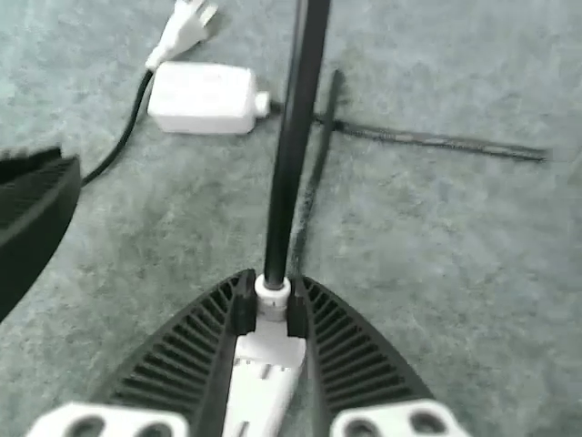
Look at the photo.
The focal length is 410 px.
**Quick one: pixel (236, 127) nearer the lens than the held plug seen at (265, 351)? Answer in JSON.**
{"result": false}

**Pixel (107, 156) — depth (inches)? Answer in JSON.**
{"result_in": 9.0}

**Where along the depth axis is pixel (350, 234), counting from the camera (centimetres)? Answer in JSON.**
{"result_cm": 19.2}

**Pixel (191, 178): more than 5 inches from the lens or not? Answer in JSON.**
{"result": true}

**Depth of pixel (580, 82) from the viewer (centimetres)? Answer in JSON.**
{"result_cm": 19.7}

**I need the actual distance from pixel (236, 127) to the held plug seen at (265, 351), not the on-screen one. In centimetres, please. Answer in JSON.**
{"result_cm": 12.2}

